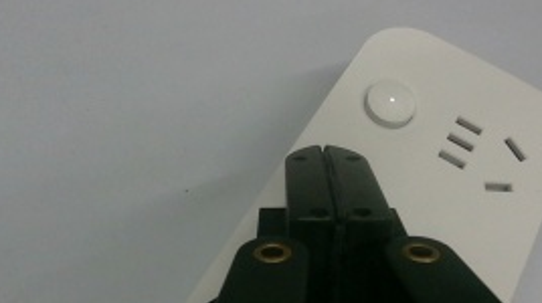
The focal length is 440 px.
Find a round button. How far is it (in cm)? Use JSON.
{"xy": [391, 102], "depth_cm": 12.5}
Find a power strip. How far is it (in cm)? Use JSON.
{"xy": [456, 130], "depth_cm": 12.5}
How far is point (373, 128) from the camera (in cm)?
12.3
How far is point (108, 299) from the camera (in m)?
0.130
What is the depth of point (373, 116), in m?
0.124
